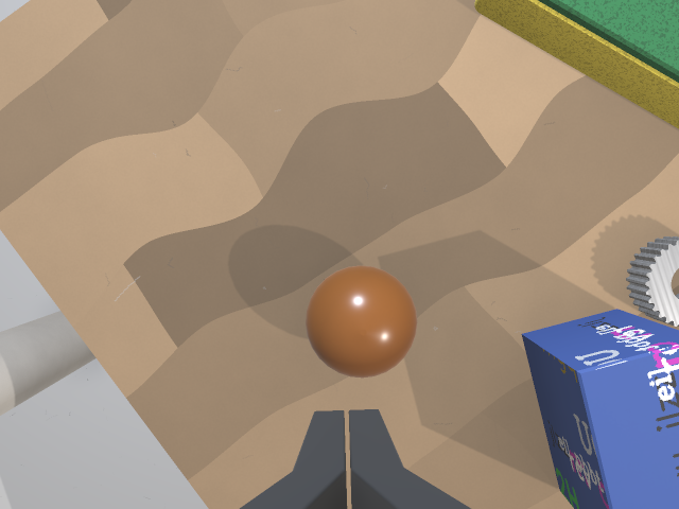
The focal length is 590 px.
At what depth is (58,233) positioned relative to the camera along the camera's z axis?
0.230 m

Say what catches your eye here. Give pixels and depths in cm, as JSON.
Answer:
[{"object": "box", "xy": [629, 415], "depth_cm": 17.7}, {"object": "ball", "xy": [361, 321], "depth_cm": 19.2}]

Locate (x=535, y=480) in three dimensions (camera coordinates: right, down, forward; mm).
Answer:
(79, 91, 237)

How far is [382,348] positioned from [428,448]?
0.216 feet

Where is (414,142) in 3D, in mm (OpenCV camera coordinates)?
(29, -43, 227)

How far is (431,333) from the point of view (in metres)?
0.233

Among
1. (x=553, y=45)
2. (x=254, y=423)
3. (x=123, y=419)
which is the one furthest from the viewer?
(x=123, y=419)

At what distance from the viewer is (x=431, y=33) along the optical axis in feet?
0.736

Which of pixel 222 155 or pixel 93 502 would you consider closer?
pixel 222 155

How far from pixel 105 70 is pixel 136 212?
0.055 m

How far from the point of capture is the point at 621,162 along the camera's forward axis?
22.8cm

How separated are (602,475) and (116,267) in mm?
185

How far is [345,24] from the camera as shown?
8.82 inches

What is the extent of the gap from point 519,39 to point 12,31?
0.629 ft

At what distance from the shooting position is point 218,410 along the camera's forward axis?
235 mm

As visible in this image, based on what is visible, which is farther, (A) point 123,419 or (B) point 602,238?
(A) point 123,419

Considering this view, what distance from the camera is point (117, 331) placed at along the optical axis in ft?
0.763

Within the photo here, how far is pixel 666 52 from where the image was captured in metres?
0.186
